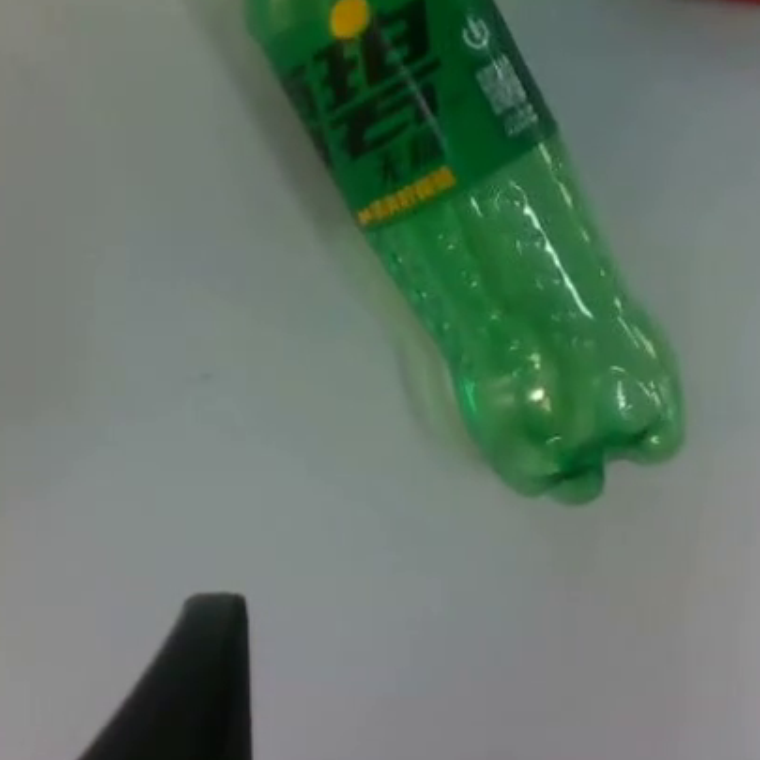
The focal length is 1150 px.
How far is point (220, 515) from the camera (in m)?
0.332
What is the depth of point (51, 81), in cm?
32.0
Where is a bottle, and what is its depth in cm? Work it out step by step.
Position in the image: (374, 17)
Endpoints: (357, 219), (553, 120)
Span in pixels = sqrt((553 - 357)^2 + (219 - 120)^2) = 220 px
Actual span: about 5.9 cm
Depth = focal length * actual span / span in pixels = 1150 * 5.9 / 220 = 30.8 cm
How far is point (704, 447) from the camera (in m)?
0.392
